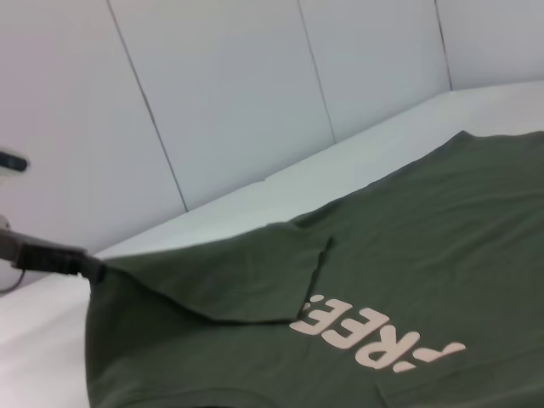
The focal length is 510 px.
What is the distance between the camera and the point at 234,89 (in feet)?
3.38

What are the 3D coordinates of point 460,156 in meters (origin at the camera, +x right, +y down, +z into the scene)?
(0.281, -0.076, 0.794)

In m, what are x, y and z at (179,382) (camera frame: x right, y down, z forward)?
(-0.080, 0.146, 0.429)

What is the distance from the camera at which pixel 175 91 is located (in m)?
0.96

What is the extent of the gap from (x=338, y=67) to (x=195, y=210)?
473mm

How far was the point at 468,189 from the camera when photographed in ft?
2.14

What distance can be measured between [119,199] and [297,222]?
39.8 centimetres

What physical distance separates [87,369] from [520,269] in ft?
1.32

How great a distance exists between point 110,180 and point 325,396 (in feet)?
2.22

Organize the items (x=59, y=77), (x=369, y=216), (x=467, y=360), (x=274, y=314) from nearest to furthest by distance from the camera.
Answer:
1. (x=467, y=360)
2. (x=274, y=314)
3. (x=369, y=216)
4. (x=59, y=77)

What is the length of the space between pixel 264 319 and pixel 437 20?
1.07 metres

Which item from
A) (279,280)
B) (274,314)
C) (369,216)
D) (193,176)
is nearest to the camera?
(274,314)

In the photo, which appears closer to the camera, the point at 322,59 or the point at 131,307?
the point at 131,307

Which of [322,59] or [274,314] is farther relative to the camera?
[322,59]

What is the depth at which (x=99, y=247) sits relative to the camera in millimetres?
919

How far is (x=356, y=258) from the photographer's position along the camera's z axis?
0.56 m

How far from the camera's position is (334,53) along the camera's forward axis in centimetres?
115.4

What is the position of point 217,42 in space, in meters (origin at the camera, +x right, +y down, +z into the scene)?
(-0.115, -0.318, 1.000)

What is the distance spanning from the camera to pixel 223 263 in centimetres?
61.0

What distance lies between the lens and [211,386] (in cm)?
41.0

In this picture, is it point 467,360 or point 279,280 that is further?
point 279,280

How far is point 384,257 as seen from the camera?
0.54 meters

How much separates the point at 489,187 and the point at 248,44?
59.1 cm
